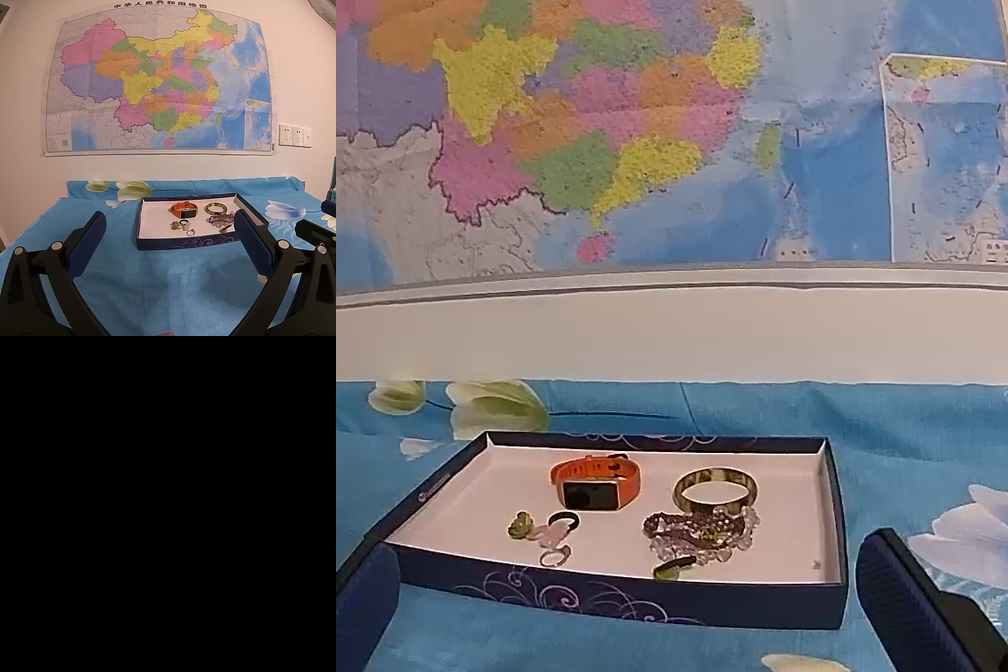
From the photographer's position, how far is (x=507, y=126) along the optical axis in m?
0.526

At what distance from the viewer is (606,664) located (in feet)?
0.817

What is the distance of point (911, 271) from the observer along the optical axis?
1.574 ft

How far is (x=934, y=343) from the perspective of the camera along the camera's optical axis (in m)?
0.488

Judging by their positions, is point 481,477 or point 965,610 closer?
point 965,610

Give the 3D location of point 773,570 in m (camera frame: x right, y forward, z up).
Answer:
(0.063, 0.319, -0.141)

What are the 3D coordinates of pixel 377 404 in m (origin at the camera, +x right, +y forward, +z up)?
(-0.352, 0.609, -0.078)

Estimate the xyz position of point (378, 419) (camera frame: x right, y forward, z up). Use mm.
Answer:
(-350, 607, -96)

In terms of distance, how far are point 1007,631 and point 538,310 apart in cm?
49.4

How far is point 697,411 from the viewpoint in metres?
0.522

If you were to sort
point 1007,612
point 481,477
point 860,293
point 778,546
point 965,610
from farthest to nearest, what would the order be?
point 860,293
point 481,477
point 778,546
point 1007,612
point 965,610

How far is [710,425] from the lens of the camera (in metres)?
0.517

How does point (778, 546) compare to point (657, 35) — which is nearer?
point (778, 546)

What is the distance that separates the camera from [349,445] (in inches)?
20.69

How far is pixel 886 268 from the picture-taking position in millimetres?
484

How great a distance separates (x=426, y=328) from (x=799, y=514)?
45.1 centimetres

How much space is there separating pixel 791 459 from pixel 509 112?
0.422 meters

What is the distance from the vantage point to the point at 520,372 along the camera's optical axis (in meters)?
0.585

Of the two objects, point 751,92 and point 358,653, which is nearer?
point 358,653

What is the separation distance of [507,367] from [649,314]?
0.171m

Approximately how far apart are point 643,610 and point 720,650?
4.8 centimetres

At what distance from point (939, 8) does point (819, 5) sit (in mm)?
115

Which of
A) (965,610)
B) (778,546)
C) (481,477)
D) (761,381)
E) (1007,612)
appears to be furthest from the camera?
(761,381)
